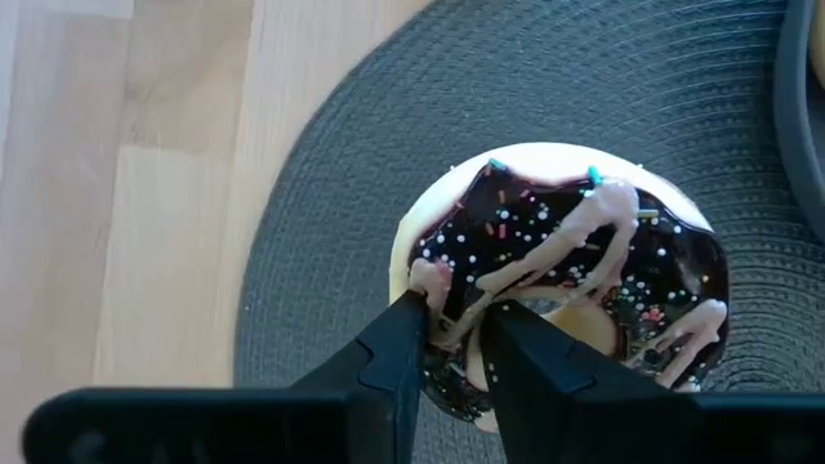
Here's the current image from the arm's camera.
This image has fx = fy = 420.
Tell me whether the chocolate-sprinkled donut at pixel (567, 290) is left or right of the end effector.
That's right.

